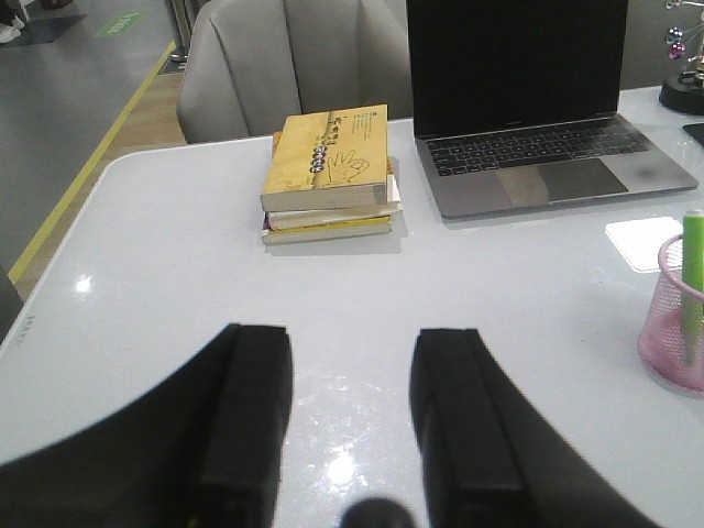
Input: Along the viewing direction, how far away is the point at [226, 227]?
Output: Around 67.7 centimetres.
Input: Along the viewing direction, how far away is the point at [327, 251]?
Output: Around 61.8 centimetres.
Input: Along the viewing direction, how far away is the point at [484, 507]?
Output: Around 7.0 centimetres.
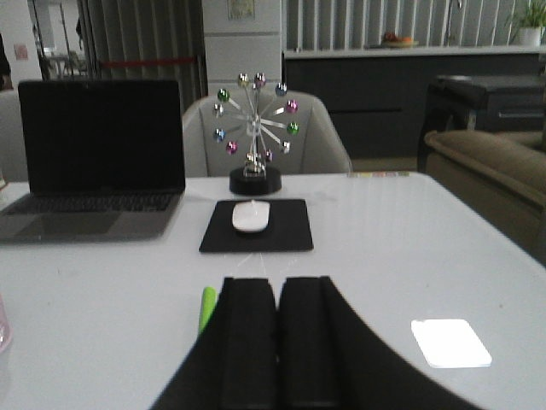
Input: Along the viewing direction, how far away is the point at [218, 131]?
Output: Around 81.2 centimetres.
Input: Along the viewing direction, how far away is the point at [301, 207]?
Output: Around 74.3 centimetres.
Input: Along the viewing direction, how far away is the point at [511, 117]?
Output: Around 170.0 centimetres.
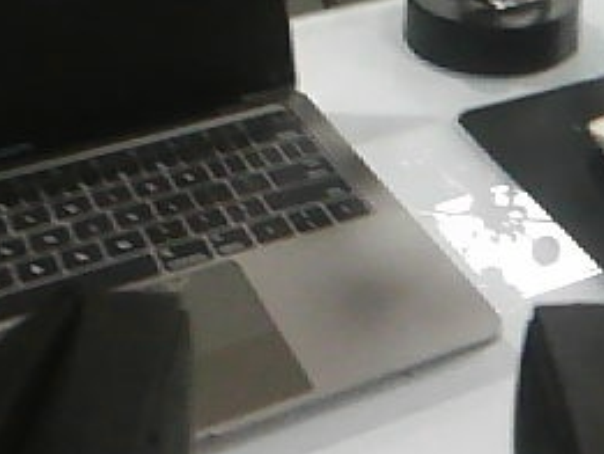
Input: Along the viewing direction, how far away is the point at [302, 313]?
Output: Around 46.7 centimetres.
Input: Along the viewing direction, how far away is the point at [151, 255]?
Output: Around 49.9 centimetres.
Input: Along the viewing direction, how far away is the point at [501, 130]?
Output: Around 58.5 centimetres.
